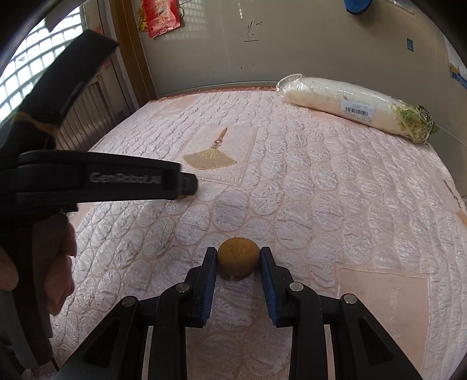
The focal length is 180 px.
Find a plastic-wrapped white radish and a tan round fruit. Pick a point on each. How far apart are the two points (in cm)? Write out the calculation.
Plastic-wrapped white radish: pixel (368, 107), depth ≈ 20.0 cm
Tan round fruit: pixel (239, 253), depth ≈ 11.0 cm
Difference in the image plane ≈ 29.2 cm
Depth difference = 20.0 − 11.0 = 9.0 cm
Total distance = √(difference in the image plane² + depth difference²) = √(29.2² + 9.0²) = 30.6 cm
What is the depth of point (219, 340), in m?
0.092
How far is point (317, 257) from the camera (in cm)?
12.0
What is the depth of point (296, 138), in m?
0.223
